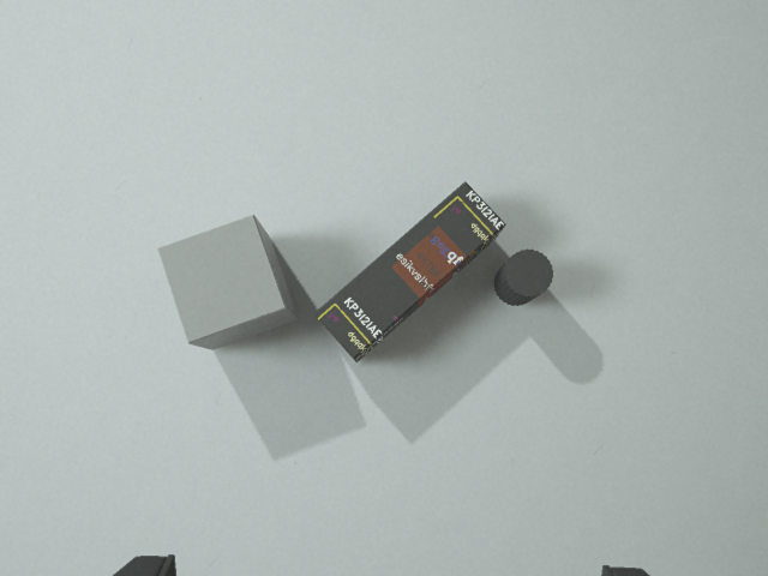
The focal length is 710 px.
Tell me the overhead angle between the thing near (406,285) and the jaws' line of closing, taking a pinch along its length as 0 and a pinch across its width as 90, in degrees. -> 43
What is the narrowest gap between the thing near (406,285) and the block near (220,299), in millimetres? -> 9
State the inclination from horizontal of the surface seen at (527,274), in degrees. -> 0
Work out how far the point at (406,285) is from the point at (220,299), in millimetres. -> 67
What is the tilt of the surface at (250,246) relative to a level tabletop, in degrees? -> 0
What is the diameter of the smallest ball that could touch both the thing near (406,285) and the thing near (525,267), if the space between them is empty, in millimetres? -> 10
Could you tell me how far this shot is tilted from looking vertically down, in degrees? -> 9
